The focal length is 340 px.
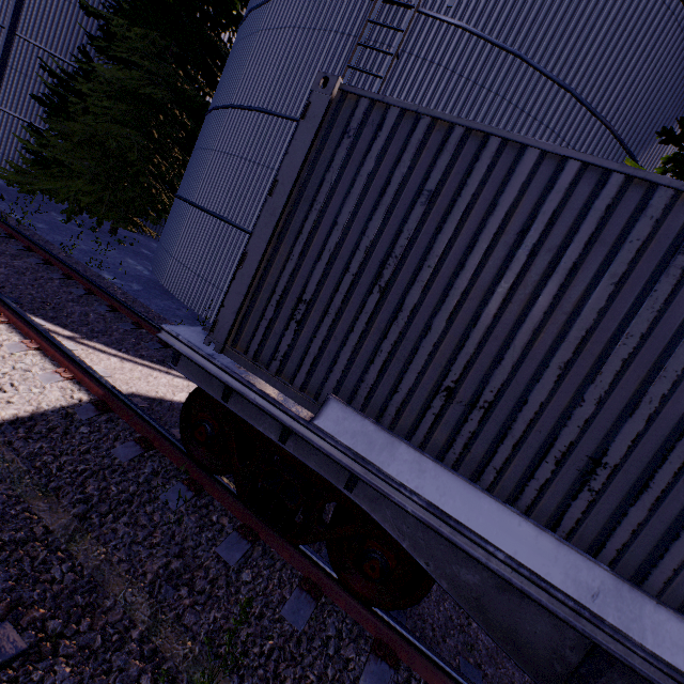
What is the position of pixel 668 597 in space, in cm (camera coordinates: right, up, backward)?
(209, -164, -219)

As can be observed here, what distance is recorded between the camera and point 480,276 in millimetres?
2570

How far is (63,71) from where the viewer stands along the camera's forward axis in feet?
43.9

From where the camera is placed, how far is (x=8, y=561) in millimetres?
2355

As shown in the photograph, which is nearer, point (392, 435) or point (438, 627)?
point (392, 435)

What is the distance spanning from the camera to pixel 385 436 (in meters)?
2.73

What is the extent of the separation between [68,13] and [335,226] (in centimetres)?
2124

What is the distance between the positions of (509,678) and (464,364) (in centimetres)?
314

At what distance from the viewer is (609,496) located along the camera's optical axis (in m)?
2.29

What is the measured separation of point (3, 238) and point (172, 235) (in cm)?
440

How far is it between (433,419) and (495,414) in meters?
0.45

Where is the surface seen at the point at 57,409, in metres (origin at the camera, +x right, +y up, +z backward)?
(-3.15, -0.75, -3.78)

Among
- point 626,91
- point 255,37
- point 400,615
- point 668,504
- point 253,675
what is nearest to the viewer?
point 668,504

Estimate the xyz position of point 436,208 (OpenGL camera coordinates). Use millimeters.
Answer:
(741, 1042, -2678)

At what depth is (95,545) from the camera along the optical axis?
278 centimetres

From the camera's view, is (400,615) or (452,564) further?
(400,615)

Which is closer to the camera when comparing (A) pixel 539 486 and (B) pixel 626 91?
(A) pixel 539 486

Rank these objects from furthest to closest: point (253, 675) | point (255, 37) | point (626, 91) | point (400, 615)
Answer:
point (255, 37), point (626, 91), point (400, 615), point (253, 675)

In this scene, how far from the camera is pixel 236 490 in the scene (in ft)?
10.8

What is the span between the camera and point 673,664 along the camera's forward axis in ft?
6.59

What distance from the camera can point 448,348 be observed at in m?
2.65

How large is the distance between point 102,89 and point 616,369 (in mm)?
17623

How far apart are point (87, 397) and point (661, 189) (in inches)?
224
